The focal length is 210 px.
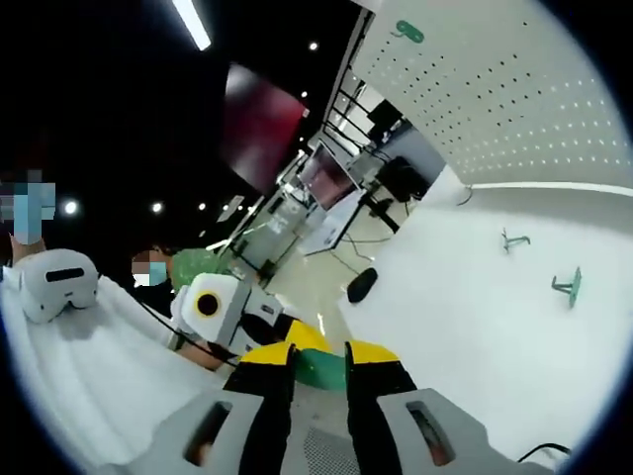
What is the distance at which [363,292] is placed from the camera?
0.48 metres

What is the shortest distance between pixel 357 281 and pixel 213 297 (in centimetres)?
37.5

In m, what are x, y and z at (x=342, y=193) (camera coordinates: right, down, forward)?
(0.090, -0.204, 0.809)

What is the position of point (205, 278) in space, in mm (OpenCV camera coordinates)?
(-117, 34, 189)

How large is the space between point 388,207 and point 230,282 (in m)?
3.20

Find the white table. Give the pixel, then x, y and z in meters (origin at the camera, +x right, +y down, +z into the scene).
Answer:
(465,327), at (0.190, 0.107, 0.209)

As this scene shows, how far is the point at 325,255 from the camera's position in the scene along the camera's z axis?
3895 mm

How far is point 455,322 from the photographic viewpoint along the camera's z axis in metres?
0.23

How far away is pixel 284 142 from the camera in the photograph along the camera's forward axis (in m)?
0.65

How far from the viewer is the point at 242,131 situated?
69.7 centimetres

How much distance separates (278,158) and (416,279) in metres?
0.63

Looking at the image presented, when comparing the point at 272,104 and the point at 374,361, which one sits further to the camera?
the point at 272,104

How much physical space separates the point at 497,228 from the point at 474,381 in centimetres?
24.2

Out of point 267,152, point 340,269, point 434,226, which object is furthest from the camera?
point 340,269

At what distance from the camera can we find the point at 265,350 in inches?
3.47

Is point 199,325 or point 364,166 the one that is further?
point 364,166

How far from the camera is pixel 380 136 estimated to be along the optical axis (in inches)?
98.52

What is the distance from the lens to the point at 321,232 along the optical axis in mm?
897
